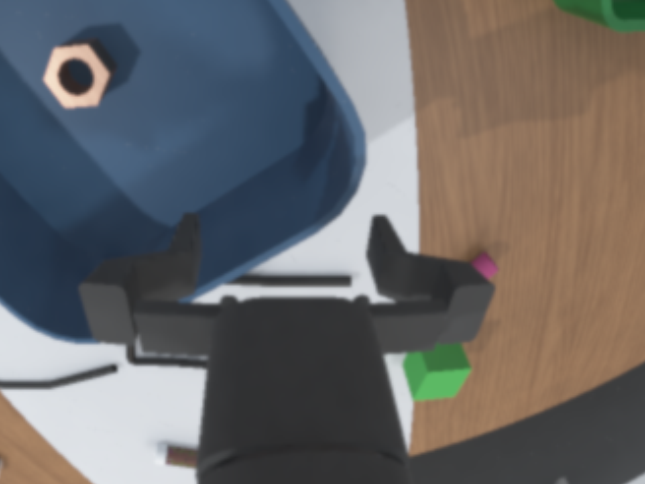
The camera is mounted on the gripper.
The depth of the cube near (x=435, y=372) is 279 millimetres.
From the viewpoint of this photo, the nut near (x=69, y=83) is 164 millimetres away.
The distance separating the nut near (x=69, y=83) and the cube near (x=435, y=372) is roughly 258 millimetres.
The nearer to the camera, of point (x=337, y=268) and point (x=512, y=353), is point (x=337, y=268).
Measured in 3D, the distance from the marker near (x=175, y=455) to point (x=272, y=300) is 312 millimetres.
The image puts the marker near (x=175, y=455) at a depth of 351 millimetres.
